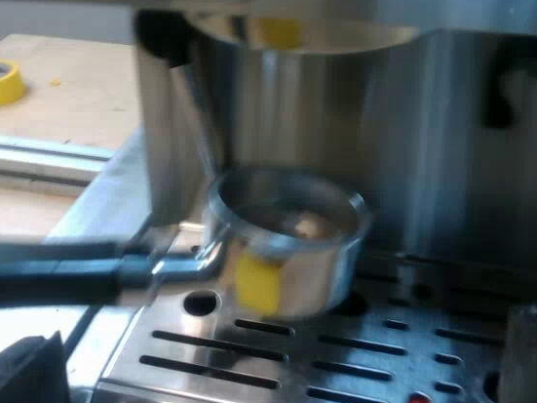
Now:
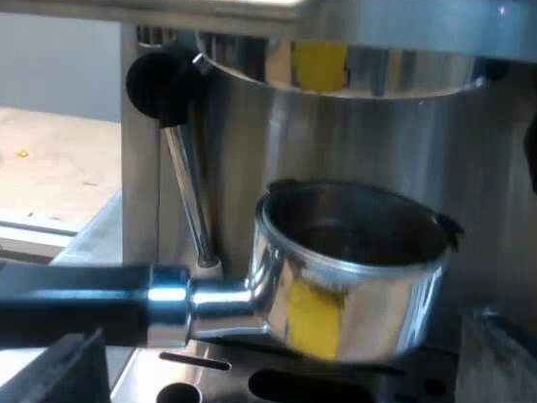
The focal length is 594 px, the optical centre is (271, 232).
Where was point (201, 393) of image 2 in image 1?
[220, 297]
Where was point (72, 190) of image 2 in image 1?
[104, 117]
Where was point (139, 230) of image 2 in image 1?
[159, 159]
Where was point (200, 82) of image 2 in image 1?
hidden
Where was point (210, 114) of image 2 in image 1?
[214, 51]
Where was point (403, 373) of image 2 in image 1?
[396, 279]
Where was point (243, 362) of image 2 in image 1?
hidden
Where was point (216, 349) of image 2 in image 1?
hidden
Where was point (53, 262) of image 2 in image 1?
[88, 188]
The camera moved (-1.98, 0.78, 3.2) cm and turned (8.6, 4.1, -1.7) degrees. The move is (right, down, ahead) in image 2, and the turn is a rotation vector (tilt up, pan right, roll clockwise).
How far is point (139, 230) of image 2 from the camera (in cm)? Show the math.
Same point in image 1: (159, 159)
Lens distortion: small
With the camera's turn undone = (159, 159) rotated by (-8.6, -4.1, 1.7) degrees = (116, 244)
Shift in x = 116 - 139 = -23 px
Pixels from centre = 116 - 271 = -155 px
Depth = (focal length · move right - pixels from centre · move ahead) / shift = (594 · (-1.98) - (-155) · 3.2) / (-23) = (-1176.12 - (-496)) / (-23) = -680.12 / (-23) = 29.6 cm
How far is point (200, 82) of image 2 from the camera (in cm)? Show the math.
Same point in image 1: hidden, so can't triangulate
Estimated depth ≈ 25.2 cm
